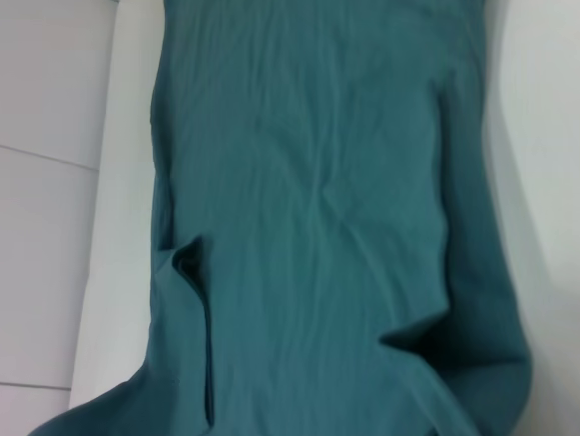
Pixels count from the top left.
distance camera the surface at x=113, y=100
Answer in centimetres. about 109.4 cm
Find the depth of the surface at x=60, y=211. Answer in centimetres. about 104.0 cm
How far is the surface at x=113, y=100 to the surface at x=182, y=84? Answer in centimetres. about 45.0 cm
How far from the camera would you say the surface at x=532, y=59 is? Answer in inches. about 9.8 in
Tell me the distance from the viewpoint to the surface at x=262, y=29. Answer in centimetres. about 50.2 cm
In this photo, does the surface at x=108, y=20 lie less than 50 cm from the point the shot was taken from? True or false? false
